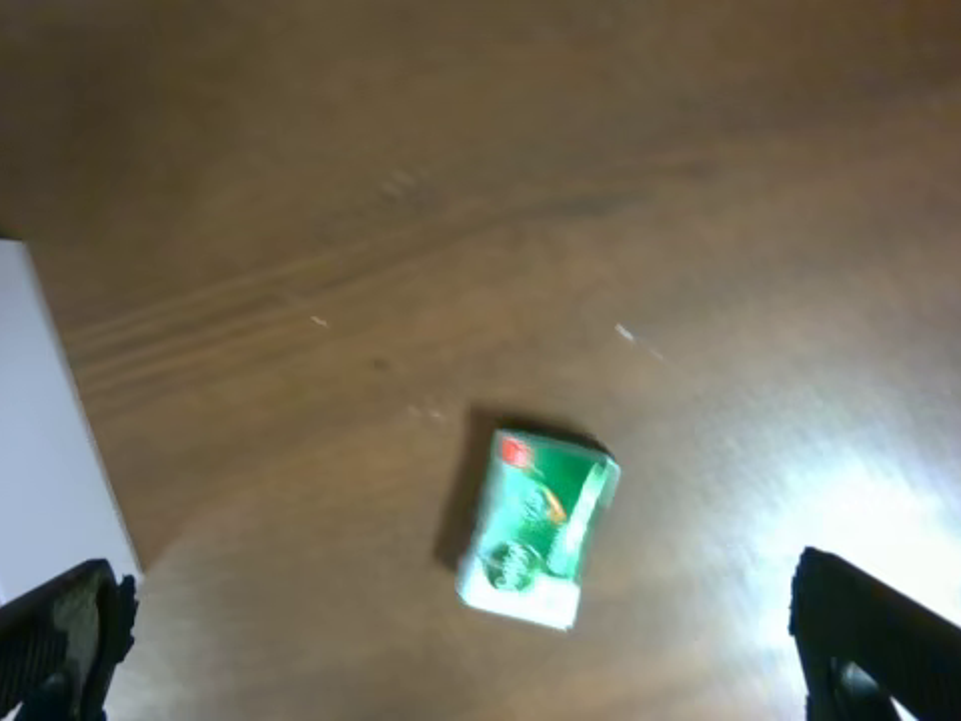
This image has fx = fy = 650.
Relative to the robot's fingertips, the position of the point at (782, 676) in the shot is lower.
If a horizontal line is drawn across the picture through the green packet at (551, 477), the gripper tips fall below it.
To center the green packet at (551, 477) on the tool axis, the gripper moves 2.1 inches to the right and 4.1 inches down.
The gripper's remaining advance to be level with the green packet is 7.0 inches.
